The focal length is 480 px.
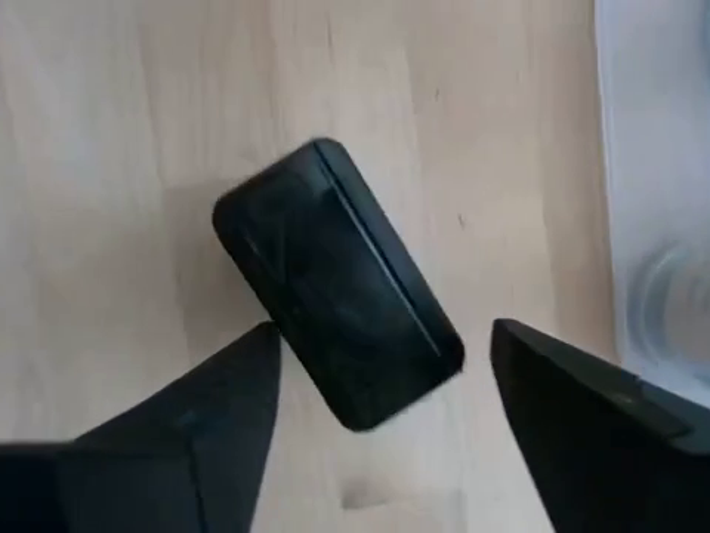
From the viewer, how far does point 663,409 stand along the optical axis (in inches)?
2.69

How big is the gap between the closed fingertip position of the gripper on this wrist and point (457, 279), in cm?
8.2

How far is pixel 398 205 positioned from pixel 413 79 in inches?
1.82

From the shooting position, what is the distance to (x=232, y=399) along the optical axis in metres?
0.072

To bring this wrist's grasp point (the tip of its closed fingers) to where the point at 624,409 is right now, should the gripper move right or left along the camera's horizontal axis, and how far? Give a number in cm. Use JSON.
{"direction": "right", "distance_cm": 3.1}

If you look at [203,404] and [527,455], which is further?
[527,455]

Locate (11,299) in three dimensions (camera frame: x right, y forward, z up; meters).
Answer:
(-0.118, 0.160, -0.011)

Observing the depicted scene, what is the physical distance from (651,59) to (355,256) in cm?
17.1

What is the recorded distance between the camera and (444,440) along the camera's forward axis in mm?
186

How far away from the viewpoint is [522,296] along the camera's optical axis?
0.188 meters

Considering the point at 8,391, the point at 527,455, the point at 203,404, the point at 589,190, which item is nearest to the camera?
the point at 203,404

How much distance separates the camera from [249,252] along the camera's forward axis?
9.0 cm

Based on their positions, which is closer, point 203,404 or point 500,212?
point 203,404

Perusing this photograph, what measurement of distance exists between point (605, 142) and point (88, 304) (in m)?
0.201

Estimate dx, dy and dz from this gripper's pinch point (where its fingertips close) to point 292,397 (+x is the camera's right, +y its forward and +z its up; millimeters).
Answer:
(-29, 66, -29)

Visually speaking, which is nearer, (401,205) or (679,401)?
(679,401)

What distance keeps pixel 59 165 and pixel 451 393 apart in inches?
6.41

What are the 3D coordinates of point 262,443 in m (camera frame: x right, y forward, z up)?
(-0.018, 0.091, -0.034)

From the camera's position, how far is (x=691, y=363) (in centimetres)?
16.2

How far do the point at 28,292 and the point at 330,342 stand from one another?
0.418 ft

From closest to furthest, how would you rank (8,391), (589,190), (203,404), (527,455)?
(203,404)
(527,455)
(8,391)
(589,190)

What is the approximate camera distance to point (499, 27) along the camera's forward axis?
18.1cm

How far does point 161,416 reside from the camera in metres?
0.064

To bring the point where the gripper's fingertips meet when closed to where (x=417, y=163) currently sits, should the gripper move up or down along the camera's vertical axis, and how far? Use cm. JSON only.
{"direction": "up", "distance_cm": 5.7}

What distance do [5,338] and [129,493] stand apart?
0.499 ft

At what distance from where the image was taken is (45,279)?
0.528 ft

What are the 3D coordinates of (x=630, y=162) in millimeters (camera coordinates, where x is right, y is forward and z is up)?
(108, 192, 41)
